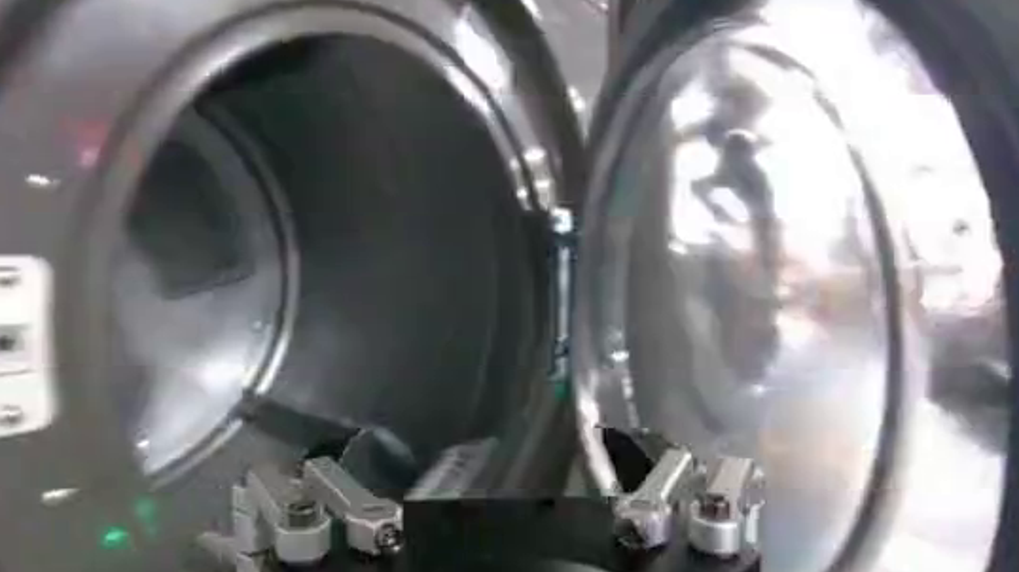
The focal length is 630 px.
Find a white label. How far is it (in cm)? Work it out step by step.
Location: (2, 315)
Edge pixels: (2, 256), (7, 436)
Apparent size = sqrt((7 - 2)**2 + (436 - 256)**2) = 180 px
Real size ~ 8.3 cm
Distance from the camera = focal length * real size / apparent size = 630 * 8.3 / 180 = 29.1 cm
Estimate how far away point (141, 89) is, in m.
0.32
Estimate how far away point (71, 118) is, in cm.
29.4
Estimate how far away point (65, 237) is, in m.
0.30
